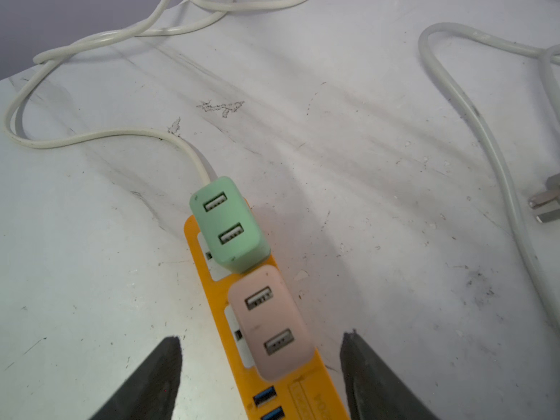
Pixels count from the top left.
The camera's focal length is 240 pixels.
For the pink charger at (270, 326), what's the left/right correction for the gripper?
The horizontal offset in the image from the tool tip to the pink charger at (270, 326) is 0.006 metres right.

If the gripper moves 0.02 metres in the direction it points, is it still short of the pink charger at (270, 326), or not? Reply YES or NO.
NO

